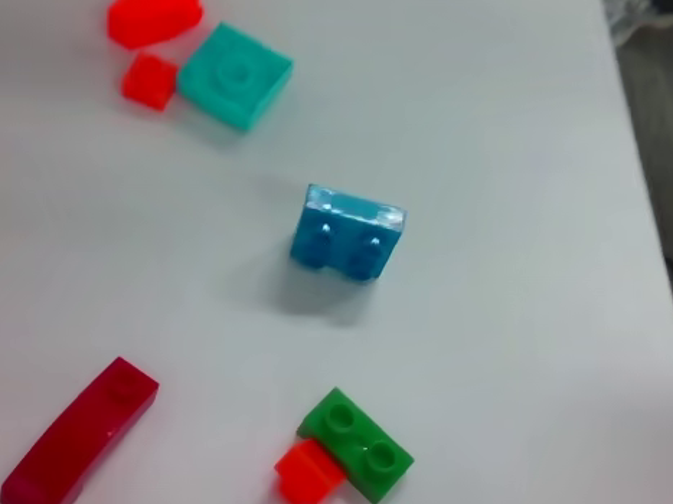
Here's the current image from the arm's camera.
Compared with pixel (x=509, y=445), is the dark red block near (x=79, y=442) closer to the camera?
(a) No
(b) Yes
b
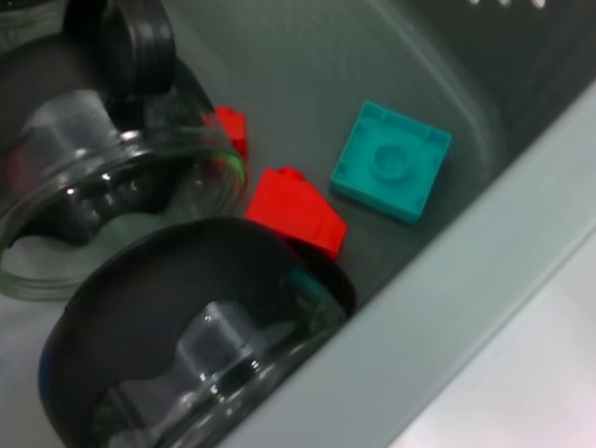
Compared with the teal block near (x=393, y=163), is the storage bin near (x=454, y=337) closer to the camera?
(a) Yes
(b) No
a
